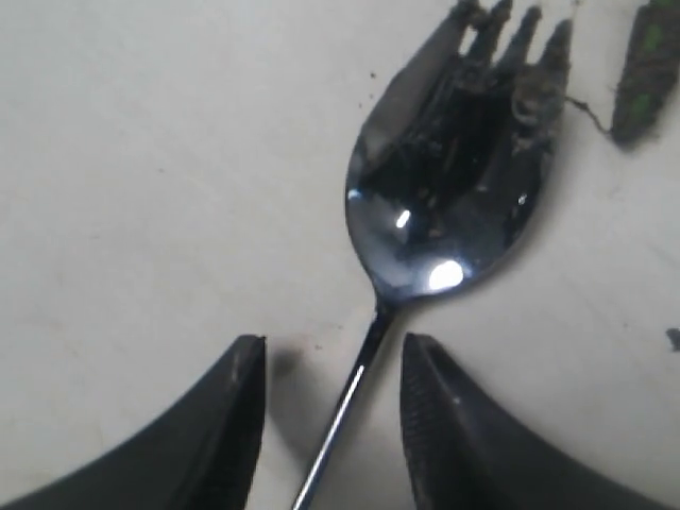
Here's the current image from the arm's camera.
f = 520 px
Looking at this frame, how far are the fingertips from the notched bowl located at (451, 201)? 0.047 m.
